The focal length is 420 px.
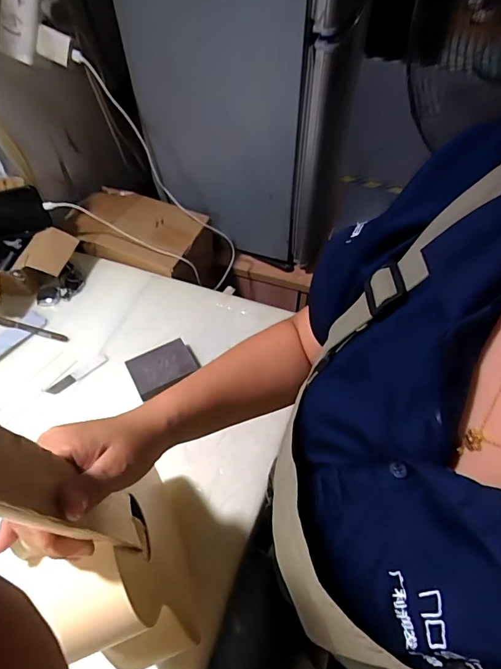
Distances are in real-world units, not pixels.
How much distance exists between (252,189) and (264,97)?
0.186 m

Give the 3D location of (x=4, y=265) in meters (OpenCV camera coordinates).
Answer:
(-0.422, -0.116, 0.740)

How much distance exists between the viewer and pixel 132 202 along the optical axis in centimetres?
88.9

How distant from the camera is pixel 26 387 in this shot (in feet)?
2.146

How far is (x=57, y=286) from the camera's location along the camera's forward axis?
2.546 ft

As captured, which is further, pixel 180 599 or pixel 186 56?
pixel 186 56

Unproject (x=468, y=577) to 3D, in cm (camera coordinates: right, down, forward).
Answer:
(9.6, 10.8, 17.9)

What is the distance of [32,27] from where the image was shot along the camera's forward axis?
0.661 meters

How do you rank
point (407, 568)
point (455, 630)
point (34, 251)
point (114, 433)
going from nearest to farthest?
point (455, 630)
point (407, 568)
point (114, 433)
point (34, 251)

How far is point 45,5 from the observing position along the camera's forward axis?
2.137 feet

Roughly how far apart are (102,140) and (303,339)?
2.373 ft

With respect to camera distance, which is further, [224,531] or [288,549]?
[224,531]

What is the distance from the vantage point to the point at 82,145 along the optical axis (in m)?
0.880

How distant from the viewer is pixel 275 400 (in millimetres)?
389

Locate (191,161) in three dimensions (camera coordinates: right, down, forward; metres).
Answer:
(-0.127, -0.370, 0.941)

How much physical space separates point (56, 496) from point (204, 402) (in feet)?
0.481

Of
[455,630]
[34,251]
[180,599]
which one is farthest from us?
[34,251]

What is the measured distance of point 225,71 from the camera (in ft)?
2.850

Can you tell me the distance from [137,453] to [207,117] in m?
0.839

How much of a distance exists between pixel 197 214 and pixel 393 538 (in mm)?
758

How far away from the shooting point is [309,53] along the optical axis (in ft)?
2.154

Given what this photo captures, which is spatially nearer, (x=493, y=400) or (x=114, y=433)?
(x=493, y=400)

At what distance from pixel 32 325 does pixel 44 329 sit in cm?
2.5
